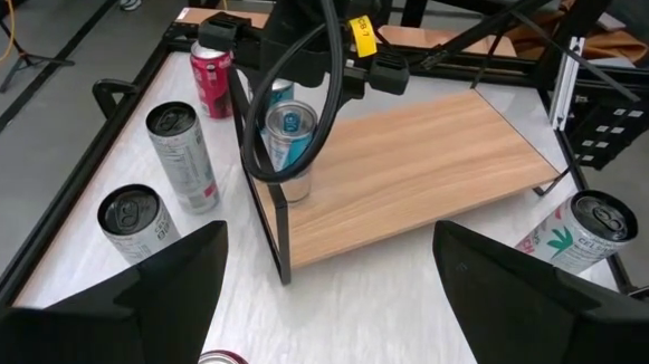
Operator: In this image, is the board @ x=414, y=174 less than 200mm from the tips of the fingers?
Robot: no
